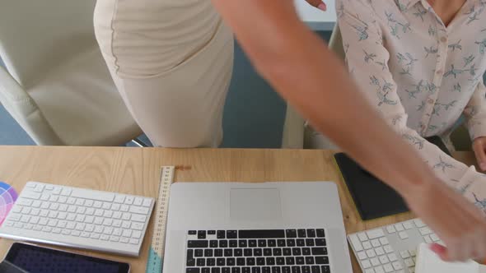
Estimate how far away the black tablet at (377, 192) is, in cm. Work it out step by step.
Endpoints: (341, 174), (451, 155)
Physical span ≈ 23.0 cm
Apparent span = √((451 − 341)² + (174 − 155)²) = 112 px
Focal length ≈ 390 px
Distance = focal length × physical span ÷ apparent span = 390 × 23.0 ÷ 112 = 80.1 cm
